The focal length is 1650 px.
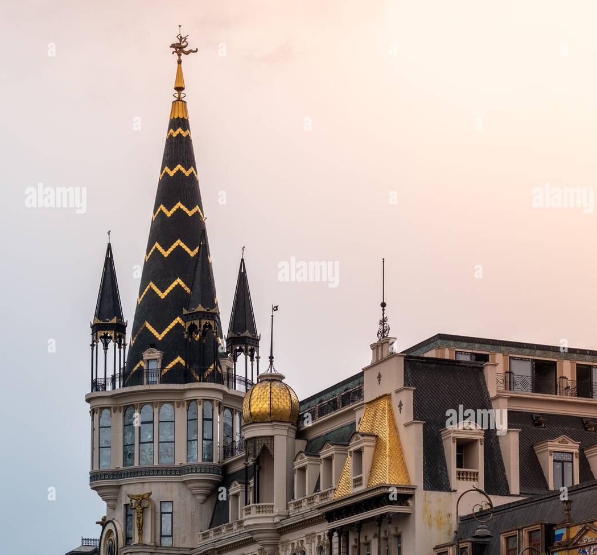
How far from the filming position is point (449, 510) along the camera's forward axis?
236 ft

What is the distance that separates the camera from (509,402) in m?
77.0

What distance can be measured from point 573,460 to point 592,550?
19.3 metres

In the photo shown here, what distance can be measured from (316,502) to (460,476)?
31.4ft

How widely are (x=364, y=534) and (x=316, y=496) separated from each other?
5461 millimetres

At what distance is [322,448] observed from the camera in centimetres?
7977

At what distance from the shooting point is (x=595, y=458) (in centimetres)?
7613

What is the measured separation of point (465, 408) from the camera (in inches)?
2968

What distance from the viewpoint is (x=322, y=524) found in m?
79.0

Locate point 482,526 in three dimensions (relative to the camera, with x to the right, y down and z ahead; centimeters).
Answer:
(657, 886, 5882)

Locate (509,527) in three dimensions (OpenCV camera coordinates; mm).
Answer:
(8374, 9935, 65641)

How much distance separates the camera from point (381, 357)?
76.7 metres

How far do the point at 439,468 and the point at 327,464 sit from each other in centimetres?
837

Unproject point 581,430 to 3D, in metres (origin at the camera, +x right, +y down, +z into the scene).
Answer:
(13.36, 7.19, 77.83)

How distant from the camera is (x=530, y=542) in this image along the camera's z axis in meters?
62.6

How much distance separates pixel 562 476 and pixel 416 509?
8.55m

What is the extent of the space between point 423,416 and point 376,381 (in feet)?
11.6

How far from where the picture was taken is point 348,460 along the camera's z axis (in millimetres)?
76260
